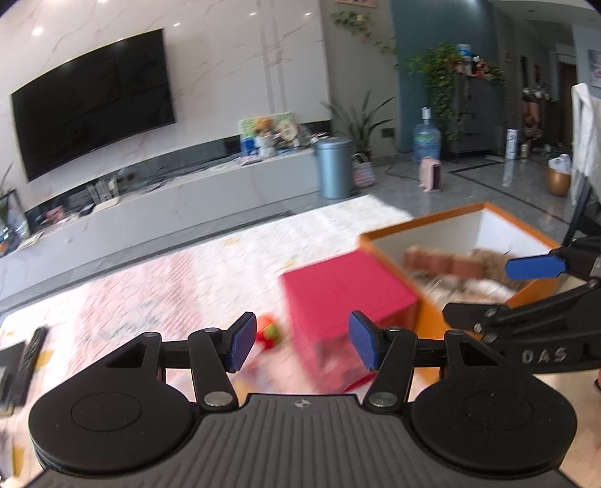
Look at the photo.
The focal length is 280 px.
(1) Give an estimate of the distance between pixel <166, 415> and pixel <210, 191>.
A) 1.79 meters B) 3.52 meters C) 0.46 meters D) 0.91 meters
Solution: A
(2) If you measured from the camera, would pixel <201, 434> or pixel <191, 99> be closer?
A) pixel <191, 99> B) pixel <201, 434>
Solution: B
(3) Estimate the real-world distance between pixel <123, 106> and pixel <336, 331>.
A) 7.97 meters B) 3.86 meters C) 0.91 meters D) 1.87 meters
Solution: D
(4) Does pixel <336, 331> or pixel <210, 191> sit farther from the camera?
A) pixel <210, 191> B) pixel <336, 331>
Solution: A
(5) Please tell me the depth of pixel <110, 268> as seen from the camera.
A) 2.47 meters B) 1.43 meters C) 4.25 meters
Solution: B
(6) Which object lies further away from the lens, pixel <166, 415> or pixel <123, 106>?
A) pixel <123, 106> B) pixel <166, 415>
Solution: A
